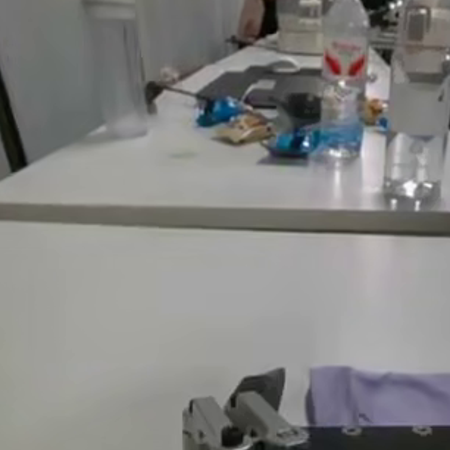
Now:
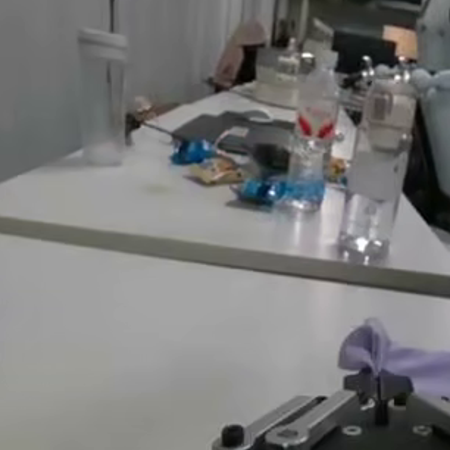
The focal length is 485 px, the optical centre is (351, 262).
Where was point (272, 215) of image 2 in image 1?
[309, 168]
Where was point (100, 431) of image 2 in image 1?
[138, 434]
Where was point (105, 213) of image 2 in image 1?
[132, 188]
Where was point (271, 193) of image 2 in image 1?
[305, 144]
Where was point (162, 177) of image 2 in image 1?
[189, 141]
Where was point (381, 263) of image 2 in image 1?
[434, 208]
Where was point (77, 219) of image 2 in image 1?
[103, 197]
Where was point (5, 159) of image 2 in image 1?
[46, 146]
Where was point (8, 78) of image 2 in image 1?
[35, 64]
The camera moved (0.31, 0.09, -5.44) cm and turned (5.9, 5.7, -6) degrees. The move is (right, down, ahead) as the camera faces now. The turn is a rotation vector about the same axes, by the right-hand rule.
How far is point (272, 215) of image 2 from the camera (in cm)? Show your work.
In image 1: (309, 168)
Lens distortion: small
With the camera's turn undone = (309, 168) rotated by (-5.9, -5.7, 6) degrees = (268, 212)
Shift in x = 268 - 272 = -4 px, too small to triangulate
Estimated depth ≈ 67.4 cm
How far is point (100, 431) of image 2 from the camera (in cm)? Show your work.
In image 1: (138, 434)
Lens distortion: small
With the camera's turn undone = (138, 434) rotated by (-5.9, -5.7, 6) degrees = (45, 475)
Shift in x = 45 - 100 = -55 px
Pixels from centre = 45 - 351 = -306 px
Depth = (focal length * move right - pixels from centre * move ahead) / shift = (485 * 0.31 - (-306) * (-5.44)) / (-55) = (150.35 - 1664.64) / (-55) = -1514.29 / (-55) = 27.5 cm
